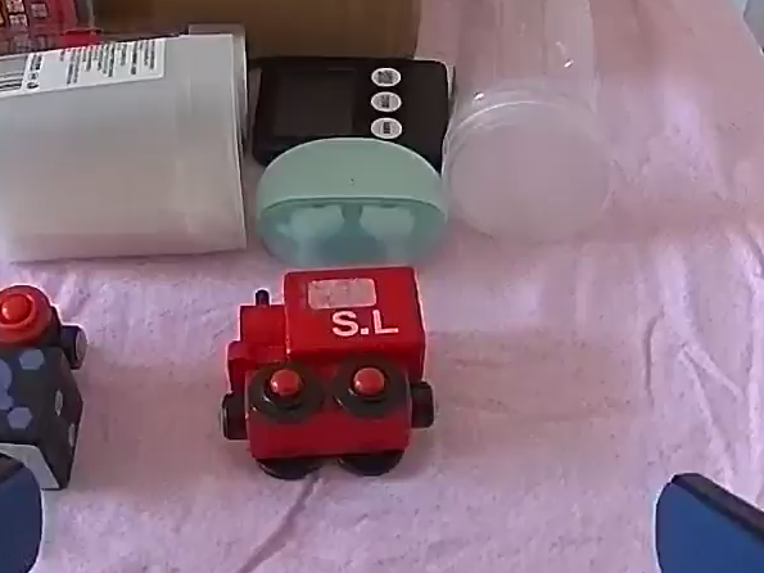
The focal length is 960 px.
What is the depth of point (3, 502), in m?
0.11
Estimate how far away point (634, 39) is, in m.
0.38
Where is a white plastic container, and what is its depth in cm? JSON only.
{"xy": [109, 158], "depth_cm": 26.2}
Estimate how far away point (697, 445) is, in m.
0.25
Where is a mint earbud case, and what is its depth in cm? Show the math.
Pixel: (353, 203)
Endpoints: (256, 206), (445, 196)
Apparent size = √((445 - 256)² + (206 - 196)²) = 189 px
Real size ≈ 5.8 cm
Distance = focal length · real size / apparent size = 960 · 5.8 / 189 = 29.5 cm
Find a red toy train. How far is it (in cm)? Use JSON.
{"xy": [334, 370], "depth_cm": 24.1}
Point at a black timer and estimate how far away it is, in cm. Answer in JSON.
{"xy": [353, 100], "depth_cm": 33.7}
